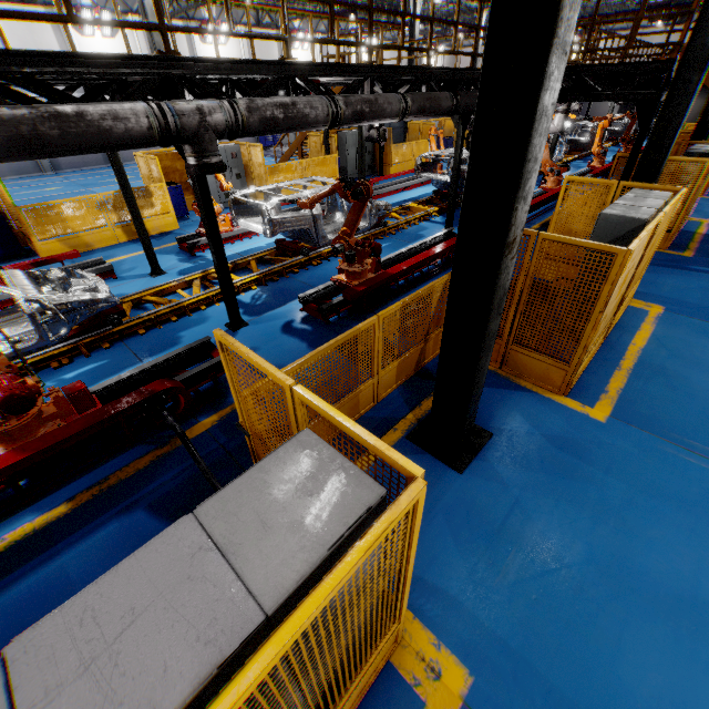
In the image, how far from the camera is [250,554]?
1481mm

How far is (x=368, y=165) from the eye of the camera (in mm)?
19656

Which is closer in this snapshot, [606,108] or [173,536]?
[173,536]

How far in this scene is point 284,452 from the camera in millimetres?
1899

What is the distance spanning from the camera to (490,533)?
371cm

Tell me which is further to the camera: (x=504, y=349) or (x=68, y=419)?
(x=504, y=349)

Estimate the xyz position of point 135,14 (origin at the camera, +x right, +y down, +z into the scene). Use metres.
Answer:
(-14.07, -21.84, 22.80)

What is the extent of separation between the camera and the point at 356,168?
19188mm

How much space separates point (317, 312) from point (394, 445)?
347 centimetres

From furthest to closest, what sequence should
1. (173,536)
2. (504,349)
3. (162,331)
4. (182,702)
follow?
(162,331)
(504,349)
(173,536)
(182,702)

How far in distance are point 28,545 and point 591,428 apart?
268 inches

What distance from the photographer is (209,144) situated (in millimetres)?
4941

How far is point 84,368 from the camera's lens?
616 cm

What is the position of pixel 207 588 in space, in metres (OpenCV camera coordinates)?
(-0.57, 0.91, 1.38)

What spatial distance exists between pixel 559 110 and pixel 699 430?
14.0 metres

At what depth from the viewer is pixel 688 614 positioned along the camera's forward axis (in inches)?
122

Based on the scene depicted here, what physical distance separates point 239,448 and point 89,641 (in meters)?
3.49

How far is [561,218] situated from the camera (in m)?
8.45

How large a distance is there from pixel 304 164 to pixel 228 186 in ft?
24.0

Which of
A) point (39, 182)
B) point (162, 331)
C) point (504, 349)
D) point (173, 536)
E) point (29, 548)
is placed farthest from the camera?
point (39, 182)

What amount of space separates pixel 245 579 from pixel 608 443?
16.2 ft

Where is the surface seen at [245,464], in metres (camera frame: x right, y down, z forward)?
(-1.38, 1.39, 4.47)

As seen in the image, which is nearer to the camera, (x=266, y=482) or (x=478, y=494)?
(x=266, y=482)
